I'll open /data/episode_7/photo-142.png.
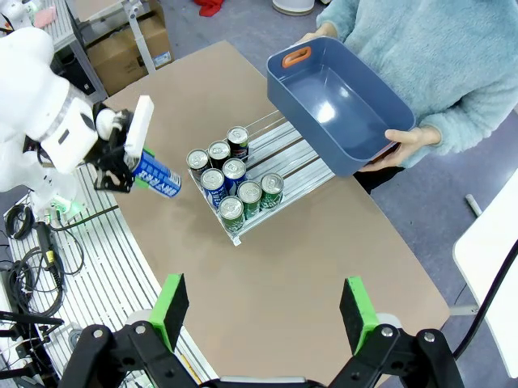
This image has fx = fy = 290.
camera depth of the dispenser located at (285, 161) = 79.9 cm
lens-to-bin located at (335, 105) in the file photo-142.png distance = 61.0 cm
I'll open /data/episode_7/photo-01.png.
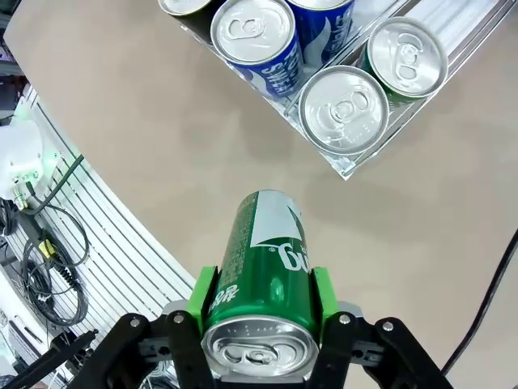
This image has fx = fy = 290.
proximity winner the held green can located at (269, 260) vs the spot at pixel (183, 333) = the spot at pixel (183, 333)
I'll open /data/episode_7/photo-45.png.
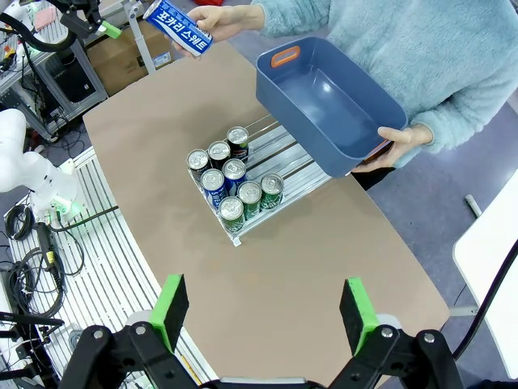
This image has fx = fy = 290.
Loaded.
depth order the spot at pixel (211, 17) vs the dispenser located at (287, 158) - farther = the dispenser located at (287, 158)
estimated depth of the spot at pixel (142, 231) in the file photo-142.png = 73.1 cm
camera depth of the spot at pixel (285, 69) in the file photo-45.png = 59.7 cm
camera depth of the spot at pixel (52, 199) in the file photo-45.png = 79.9 cm
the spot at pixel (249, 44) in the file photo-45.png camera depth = 212.5 cm
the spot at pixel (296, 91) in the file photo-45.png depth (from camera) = 61.7 cm
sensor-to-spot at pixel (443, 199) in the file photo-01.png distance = 27.8 cm
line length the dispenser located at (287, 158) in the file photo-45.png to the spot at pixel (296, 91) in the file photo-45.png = 22.5 cm
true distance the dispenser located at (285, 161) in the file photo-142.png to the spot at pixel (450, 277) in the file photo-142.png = 151.7 cm
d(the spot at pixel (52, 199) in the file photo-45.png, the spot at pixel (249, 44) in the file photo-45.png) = 192.7 cm
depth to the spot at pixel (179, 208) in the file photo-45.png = 75.5 cm
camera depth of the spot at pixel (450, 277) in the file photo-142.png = 155.8 cm
